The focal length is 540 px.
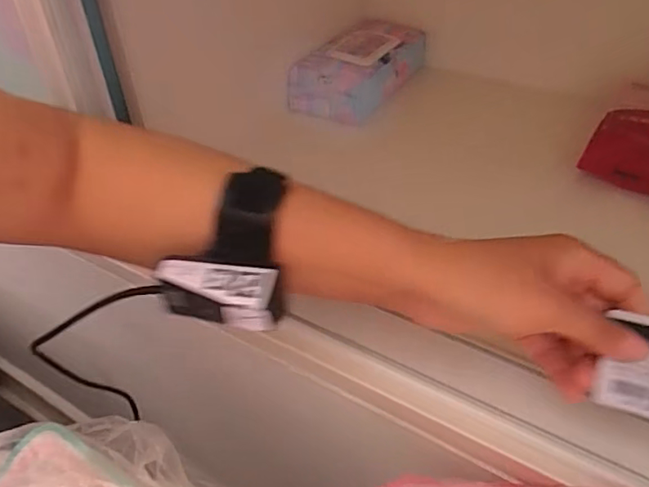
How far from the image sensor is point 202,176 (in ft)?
1.027

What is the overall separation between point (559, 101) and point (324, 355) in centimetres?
45.4

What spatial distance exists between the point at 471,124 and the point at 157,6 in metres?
0.501

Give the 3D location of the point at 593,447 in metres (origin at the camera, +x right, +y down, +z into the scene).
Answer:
(0.162, 0.123, 0.325)

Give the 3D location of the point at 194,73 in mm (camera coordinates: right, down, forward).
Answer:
(-225, -296, 936)

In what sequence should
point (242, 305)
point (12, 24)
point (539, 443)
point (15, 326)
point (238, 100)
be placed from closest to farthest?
point (242, 305) → point (539, 443) → point (12, 24) → point (15, 326) → point (238, 100)

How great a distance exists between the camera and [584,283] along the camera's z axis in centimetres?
30.7

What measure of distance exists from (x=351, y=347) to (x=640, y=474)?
188 millimetres

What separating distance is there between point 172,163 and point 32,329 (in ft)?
1.783

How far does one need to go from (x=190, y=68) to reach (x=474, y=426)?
0.789 meters

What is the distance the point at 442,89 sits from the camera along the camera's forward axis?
0.726 m

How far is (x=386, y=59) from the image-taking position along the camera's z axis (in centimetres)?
66.0

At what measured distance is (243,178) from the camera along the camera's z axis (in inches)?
12.45

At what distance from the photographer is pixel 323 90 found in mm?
622

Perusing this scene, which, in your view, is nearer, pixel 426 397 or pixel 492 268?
pixel 492 268

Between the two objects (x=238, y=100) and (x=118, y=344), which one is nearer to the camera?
(x=118, y=344)

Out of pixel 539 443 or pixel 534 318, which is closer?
pixel 534 318

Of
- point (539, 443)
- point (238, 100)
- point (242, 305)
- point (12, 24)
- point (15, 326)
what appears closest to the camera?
point (242, 305)

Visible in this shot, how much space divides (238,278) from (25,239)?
0.454 ft

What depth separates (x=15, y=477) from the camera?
314mm

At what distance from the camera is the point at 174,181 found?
30.9 centimetres

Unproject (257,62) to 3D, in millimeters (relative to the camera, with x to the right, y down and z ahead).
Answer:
(-115, -308, 917)

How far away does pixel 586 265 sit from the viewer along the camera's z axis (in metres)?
0.301
